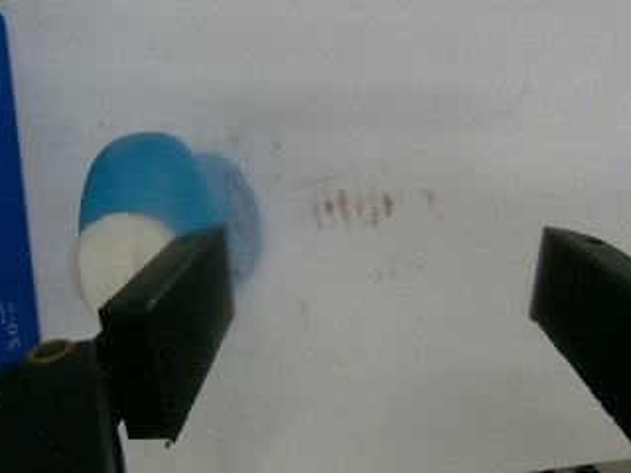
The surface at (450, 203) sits 13.0 inches from the camera.
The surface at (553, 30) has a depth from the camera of 12.6 inches.
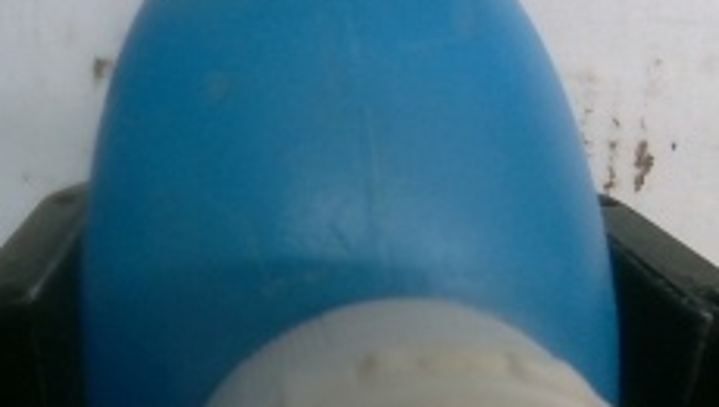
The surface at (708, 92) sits 9.5 inches from the camera.
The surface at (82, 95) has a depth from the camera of 8.0 inches.
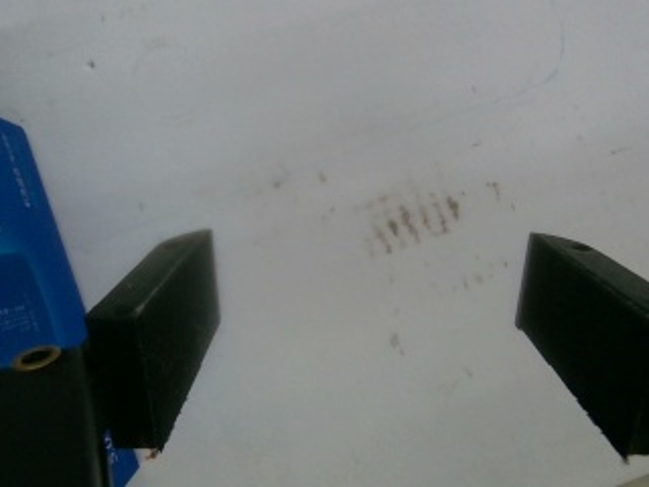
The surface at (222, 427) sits 12.1 inches from the camera.
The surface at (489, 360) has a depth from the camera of 12.4 inches.
